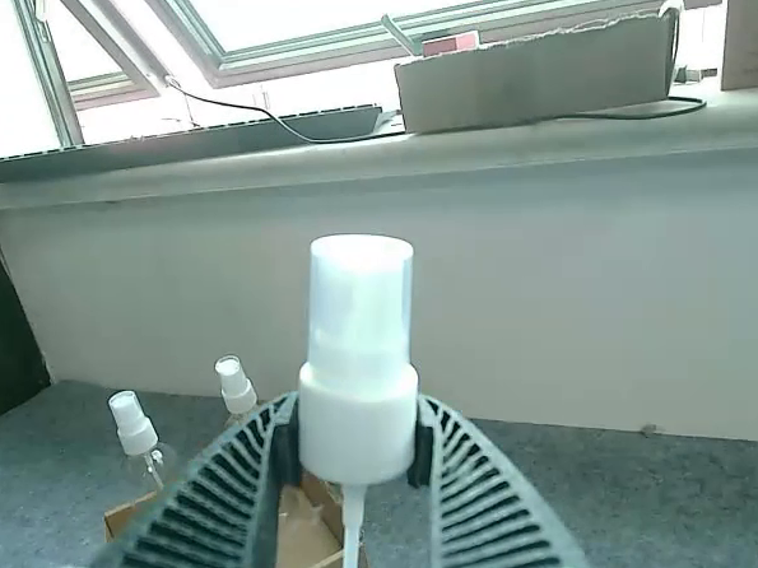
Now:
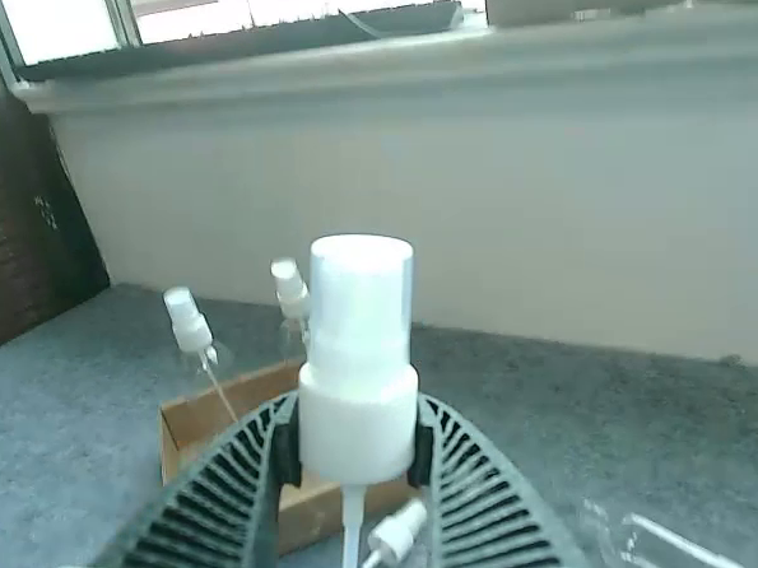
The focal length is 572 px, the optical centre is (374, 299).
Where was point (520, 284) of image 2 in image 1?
[455, 366]
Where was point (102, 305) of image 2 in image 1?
[42, 405]
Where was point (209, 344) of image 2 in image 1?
[155, 447]
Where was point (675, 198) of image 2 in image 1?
[584, 285]
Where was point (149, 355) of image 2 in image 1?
[90, 457]
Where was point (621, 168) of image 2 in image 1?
[534, 260]
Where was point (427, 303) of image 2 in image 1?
hidden
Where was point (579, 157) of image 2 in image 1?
[496, 250]
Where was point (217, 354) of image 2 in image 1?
[162, 456]
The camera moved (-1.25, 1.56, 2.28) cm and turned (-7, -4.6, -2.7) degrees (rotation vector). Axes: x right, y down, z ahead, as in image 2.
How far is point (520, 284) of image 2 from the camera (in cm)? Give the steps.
In image 1: (455, 366)
Lens distortion: small
Without the rotation = (455, 366) rotated by (7, 4.6, 2.7) degrees = (500, 301)
Disparity in x = 500 - 520 = -20 px
Pixels from centre = 500 - 374 = 126 px
Depth = (focal length × move right - pixels from centre × move ahead) / disparity = (572 × (-1.25) - 126 × 2.28) / (-20) = (-715 - 287.28) / (-20) = -1002.28 / (-20) = 50.1 cm
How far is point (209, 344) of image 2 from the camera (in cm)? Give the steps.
In image 1: (155, 447)
Lens distortion: small
Without the rotation = (155, 447) rotated by (7, 4.6, 2.7) degrees = (206, 363)
Disparity in y = 363 - 344 = 19 px
Pixels from centre = 363 - 299 = 64 px
Depth = (focal length × move down - pixels from centre × move ahead) / disparity = (572 × 1.56 - 64 × 2.28) / 19 = (892.32 - 145.92) / 19 = 746.4 / 19 = 39.3 cm
